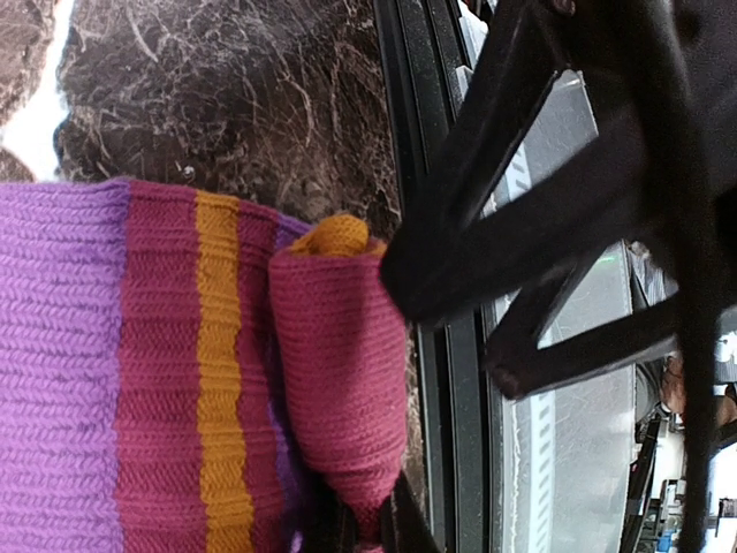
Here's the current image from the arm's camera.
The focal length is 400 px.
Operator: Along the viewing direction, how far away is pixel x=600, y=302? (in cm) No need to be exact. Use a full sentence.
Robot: The depth of pixel x=600, y=302 is 34 centimeters.
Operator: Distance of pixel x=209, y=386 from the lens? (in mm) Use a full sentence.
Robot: The distance between the lens and pixel x=209, y=386 is 67 millimeters.
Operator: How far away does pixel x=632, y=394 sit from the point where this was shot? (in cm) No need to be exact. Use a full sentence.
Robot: The camera sees pixel x=632, y=394 at a depth of 46 centimeters.
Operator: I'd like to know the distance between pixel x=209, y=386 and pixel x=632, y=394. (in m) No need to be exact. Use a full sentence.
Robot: Going straight from pixel x=209, y=386 to pixel x=632, y=394 covers 0.59 meters.
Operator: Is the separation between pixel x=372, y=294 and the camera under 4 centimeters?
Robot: No.
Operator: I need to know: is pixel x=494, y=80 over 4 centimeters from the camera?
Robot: Yes.
